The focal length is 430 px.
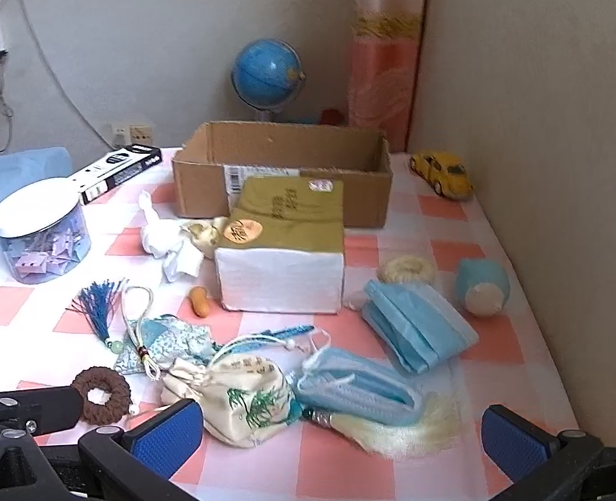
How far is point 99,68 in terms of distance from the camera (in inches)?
52.37

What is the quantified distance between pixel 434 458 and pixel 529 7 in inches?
17.95

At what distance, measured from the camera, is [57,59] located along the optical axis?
51.06 inches

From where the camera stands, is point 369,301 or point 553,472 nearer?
point 553,472

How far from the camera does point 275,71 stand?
116.3 cm

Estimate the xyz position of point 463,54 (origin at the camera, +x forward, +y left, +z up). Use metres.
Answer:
(0.621, -0.240, 0.325)

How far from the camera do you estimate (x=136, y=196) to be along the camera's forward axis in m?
0.531

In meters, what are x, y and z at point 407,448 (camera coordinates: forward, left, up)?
(0.236, -0.059, -0.118)

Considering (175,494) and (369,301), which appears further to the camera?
(369,301)

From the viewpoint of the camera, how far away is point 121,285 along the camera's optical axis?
37.4 cm

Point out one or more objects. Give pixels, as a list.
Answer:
- cardboard box (282,168)

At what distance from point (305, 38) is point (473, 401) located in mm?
1297

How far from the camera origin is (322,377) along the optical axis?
0.823 feet

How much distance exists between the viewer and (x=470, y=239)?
44.9 cm

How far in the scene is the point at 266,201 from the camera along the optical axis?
374 millimetres

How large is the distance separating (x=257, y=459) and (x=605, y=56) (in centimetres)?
38.0

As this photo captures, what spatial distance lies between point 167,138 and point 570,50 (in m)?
1.403

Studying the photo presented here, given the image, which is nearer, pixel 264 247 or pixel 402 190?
pixel 264 247
